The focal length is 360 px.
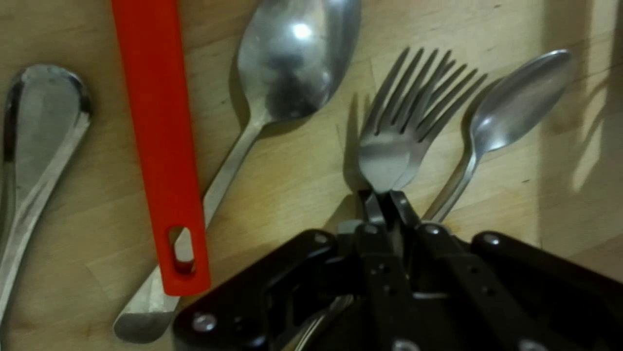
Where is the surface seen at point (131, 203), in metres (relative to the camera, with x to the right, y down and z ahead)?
(-0.077, 0.011, 0.150)

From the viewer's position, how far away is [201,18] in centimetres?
13.0

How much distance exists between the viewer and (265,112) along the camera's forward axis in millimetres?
140

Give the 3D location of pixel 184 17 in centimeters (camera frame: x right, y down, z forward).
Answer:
(-4.7, -5.7, 12.9)

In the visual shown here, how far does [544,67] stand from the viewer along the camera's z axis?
153mm

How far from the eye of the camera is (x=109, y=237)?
0.503ft

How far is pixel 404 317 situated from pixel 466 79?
127 mm

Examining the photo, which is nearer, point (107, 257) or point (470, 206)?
point (107, 257)

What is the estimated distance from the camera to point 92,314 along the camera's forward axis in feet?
0.55

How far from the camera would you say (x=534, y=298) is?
0.350 feet

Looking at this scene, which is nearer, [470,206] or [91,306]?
[91,306]

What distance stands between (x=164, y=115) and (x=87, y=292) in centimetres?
9.4

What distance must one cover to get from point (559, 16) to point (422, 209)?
11.1 cm

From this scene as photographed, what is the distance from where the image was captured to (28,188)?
13.2cm

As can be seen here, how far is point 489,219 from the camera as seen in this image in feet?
0.68

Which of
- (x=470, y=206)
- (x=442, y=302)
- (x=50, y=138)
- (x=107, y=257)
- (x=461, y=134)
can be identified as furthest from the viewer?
(x=470, y=206)

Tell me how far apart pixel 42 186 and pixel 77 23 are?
0.199 ft

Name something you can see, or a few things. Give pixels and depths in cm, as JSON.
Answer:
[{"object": "red spatula", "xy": [160, 122], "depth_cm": 12.9}, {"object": "smaller spoon", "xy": [521, 107], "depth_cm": 16.3}, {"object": "table", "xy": [272, 194], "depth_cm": 16.5}, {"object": "large spoon", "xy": [297, 53], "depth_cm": 13.4}]
